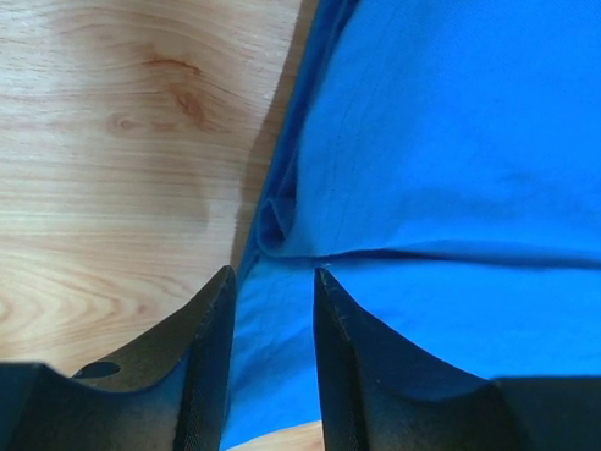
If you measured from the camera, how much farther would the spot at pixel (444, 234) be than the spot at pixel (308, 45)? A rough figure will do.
0.04 meters.
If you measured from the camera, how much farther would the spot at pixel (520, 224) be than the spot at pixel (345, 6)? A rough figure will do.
0.06 meters.
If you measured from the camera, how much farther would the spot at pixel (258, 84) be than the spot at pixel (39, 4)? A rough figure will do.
0.03 meters.
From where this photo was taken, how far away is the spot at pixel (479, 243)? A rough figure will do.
0.19 meters.
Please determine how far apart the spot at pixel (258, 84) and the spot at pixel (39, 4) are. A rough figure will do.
0.06 meters.
